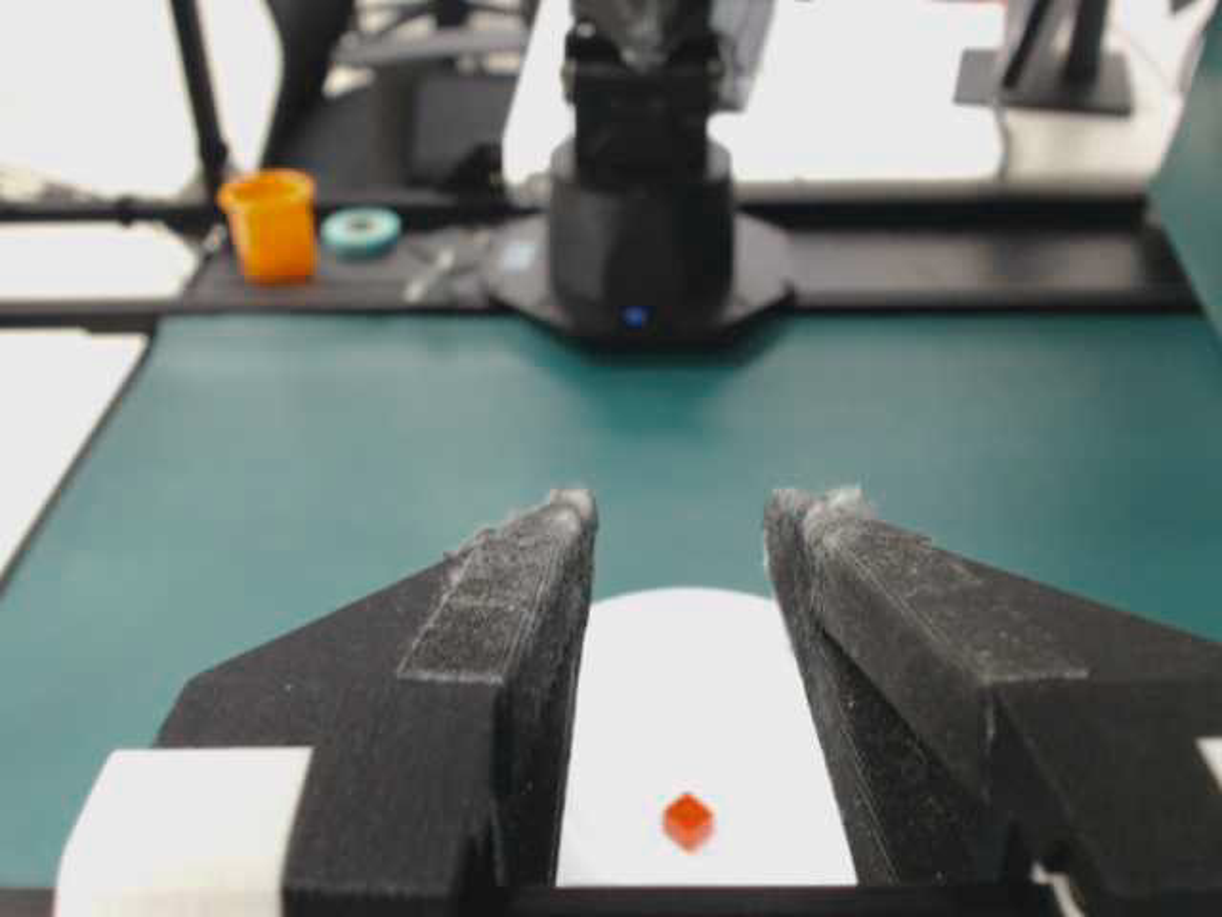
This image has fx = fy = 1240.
width of the block in scene: 1.8 cm
the tape roll width, estimated: 5.0 cm
depth reading for the orange cup: 73.9 cm
the block observed depth: 42.8 cm
